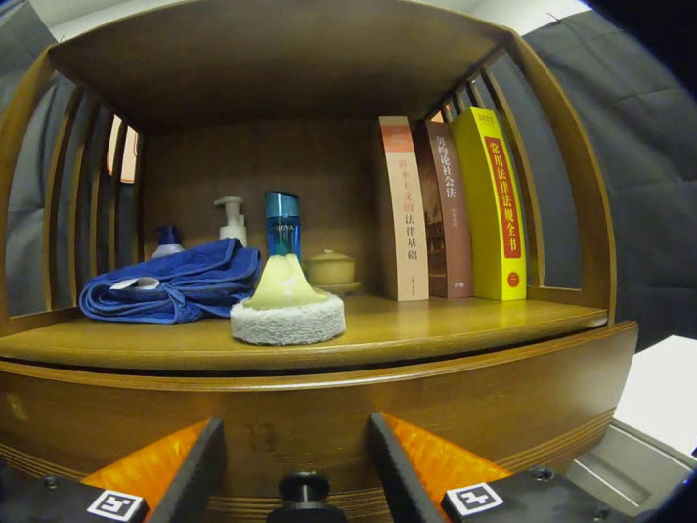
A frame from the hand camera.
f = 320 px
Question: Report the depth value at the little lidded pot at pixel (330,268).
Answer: Its depth is about 48.0 cm.

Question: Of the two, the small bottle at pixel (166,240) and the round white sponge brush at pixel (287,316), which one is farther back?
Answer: The small bottle sits farther back.

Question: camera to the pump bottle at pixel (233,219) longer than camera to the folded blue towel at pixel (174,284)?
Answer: Yes.

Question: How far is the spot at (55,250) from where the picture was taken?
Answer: That's 25.5 cm.

